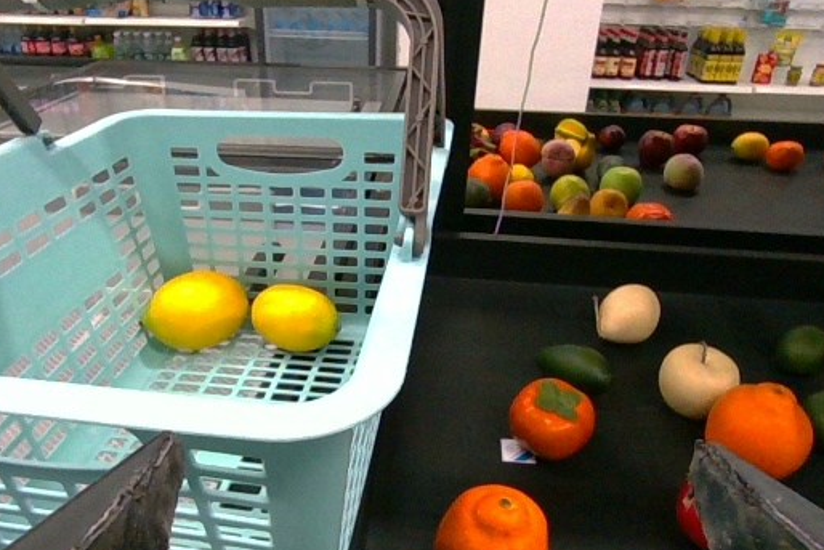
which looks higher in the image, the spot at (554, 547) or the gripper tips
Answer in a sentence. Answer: In the image, the gripper tips appear higher than the spot at (554, 547).
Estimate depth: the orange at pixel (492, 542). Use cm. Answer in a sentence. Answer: In camera coordinates, the orange at pixel (492, 542) has a depth of 49.0 cm.
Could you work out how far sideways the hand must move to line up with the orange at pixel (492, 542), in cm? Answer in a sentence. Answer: The side-to-side move that centers the gripper on the orange at pixel (492, 542) is 7.9 cm to the right.
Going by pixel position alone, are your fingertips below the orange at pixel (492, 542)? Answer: No.
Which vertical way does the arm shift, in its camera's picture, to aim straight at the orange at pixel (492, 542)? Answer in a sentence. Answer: To aim directly at the orange at pixel (492, 542), the end effector must shift, in its own camera frame, down.
